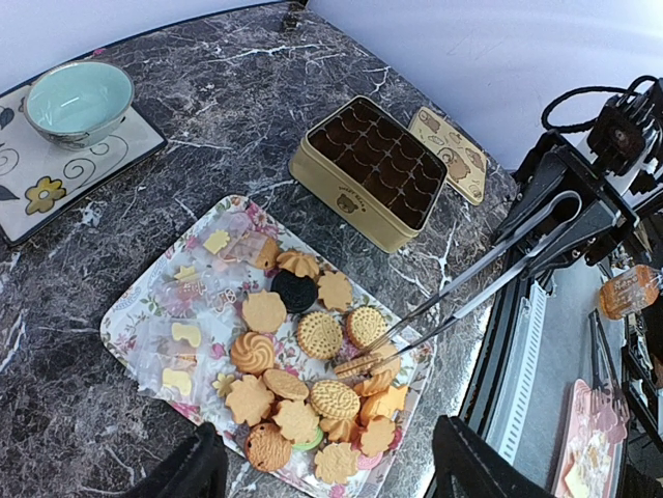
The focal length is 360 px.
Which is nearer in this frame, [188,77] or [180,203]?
[180,203]

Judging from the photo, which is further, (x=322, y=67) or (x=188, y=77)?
(x=322, y=67)

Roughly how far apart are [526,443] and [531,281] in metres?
0.297

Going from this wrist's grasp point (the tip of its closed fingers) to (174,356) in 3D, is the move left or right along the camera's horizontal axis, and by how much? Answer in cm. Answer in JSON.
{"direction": "left", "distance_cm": 12.7}

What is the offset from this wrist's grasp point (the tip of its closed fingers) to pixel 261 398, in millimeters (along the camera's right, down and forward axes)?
(-55, 72, 191)

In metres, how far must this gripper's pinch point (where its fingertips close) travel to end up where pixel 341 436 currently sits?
0.233

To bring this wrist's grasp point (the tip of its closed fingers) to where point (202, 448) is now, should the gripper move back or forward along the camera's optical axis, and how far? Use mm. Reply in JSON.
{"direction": "back", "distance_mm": 18}

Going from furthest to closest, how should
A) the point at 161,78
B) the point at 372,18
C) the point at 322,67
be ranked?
the point at 372,18 → the point at 322,67 → the point at 161,78

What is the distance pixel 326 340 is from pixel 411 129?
0.442 meters

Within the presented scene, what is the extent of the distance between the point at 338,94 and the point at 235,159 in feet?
0.868

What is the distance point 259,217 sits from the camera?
0.380 meters

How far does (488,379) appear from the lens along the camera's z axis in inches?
16.81

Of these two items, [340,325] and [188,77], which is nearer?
[340,325]

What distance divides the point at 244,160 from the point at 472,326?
0.377 m

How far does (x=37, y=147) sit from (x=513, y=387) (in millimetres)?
683

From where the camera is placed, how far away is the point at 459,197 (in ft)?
1.948

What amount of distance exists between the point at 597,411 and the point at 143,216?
0.790m

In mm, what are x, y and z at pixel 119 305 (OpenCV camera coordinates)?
(-174, 47, 269)

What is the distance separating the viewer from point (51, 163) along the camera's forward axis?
0.969 ft

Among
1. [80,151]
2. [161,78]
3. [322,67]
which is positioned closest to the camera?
[80,151]

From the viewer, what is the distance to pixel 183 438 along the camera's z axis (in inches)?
10.04

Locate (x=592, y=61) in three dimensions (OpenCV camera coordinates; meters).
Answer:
(0.583, -0.408, 0.539)

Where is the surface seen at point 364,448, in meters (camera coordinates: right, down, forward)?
(0.038, 0.181, 0.291)

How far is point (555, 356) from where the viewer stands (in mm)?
518

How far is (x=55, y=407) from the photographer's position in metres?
0.215

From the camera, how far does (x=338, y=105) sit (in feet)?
1.853

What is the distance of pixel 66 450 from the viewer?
0.204 metres
